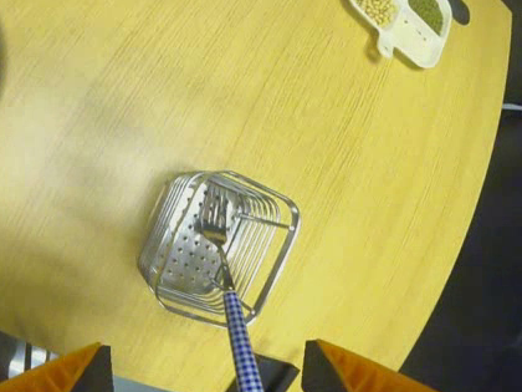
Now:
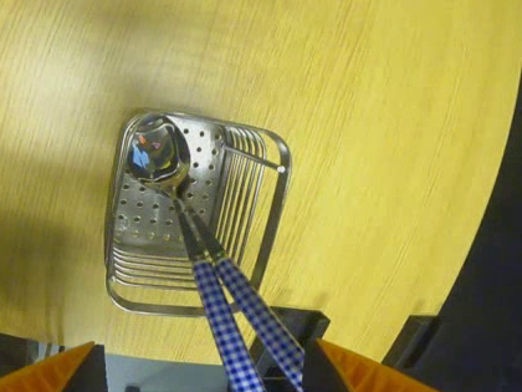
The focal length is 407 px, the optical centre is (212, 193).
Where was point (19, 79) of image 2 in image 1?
[97, 129]
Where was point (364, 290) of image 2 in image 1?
hidden
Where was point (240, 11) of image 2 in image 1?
[271, 112]
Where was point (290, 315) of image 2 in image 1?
[266, 362]
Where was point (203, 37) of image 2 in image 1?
[240, 127]
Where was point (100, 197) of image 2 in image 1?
[140, 233]
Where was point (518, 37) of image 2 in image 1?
[485, 152]
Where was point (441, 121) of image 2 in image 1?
[408, 215]
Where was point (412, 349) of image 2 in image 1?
out of view
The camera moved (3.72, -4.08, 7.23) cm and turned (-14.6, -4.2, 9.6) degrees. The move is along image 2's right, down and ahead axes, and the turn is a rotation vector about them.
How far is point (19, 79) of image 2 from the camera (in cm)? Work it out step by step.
Match in image 1: (97, 129)
Lens distortion: too large to triangulate
Estimated depth: about 23.3 cm
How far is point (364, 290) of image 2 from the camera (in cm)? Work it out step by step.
Match in image 1: hidden, so can't triangulate
Estimated depth: about 34.7 cm
